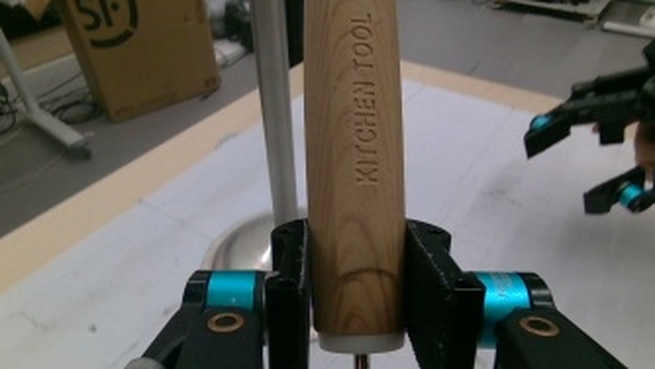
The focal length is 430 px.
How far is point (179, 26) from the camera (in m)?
1.722
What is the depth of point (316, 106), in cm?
8.8
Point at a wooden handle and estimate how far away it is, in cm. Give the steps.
Position in the image: (352, 48)
Opposite edges: (308, 177), (403, 174)
Size in pixels = sqrt((403 - 308)^2 + (177 - 174)^2) = 95 px
Real size ≈ 2.0 cm
Distance = focal length * real size / size in pixels = 430 * 2.0 / 95 = 9.1 cm
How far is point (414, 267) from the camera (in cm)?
9.0
